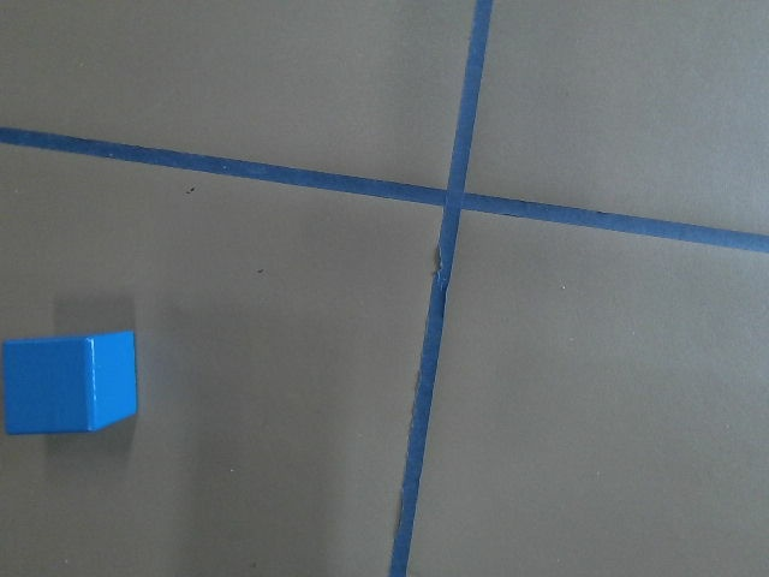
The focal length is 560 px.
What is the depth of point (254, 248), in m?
0.340
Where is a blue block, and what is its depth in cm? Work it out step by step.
Position in the image: (67, 384)
Opposite edges: (67, 337), (72, 430)
Apparent size = √((72 − 67)² + (430 − 337)²) = 93 px
Real size ≈ 4.9 cm
Distance from the camera = focal length × real size ÷ apparent size = 560 × 4.9 ÷ 93 = 29.5 cm
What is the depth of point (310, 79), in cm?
34.0
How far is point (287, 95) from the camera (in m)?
0.341
